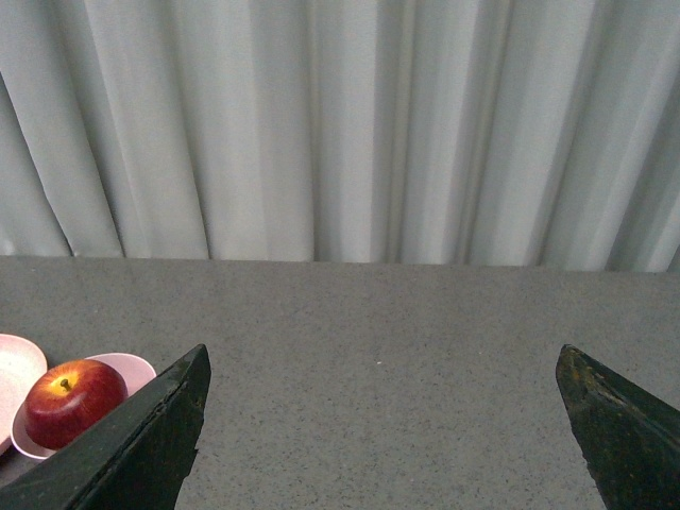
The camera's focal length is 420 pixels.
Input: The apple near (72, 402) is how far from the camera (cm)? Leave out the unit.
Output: 35
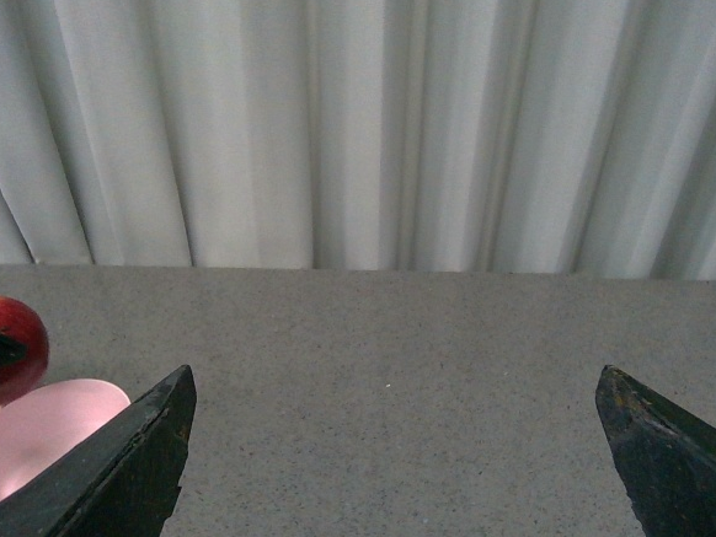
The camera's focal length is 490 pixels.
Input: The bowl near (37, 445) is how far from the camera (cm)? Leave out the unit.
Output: 41
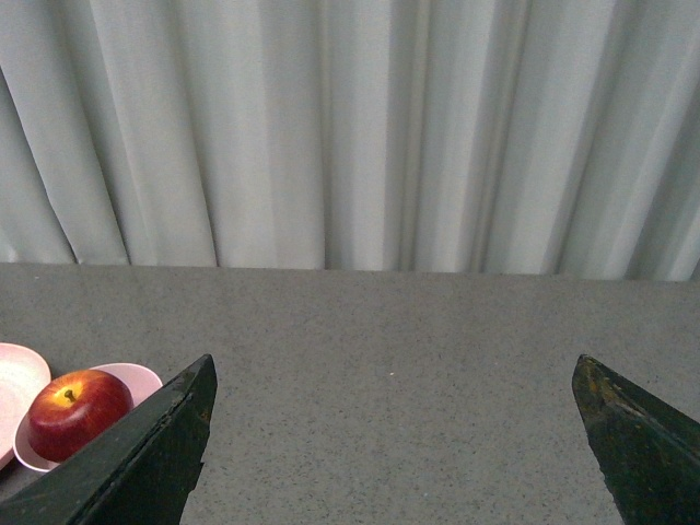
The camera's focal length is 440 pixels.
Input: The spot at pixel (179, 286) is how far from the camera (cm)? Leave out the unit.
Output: 66
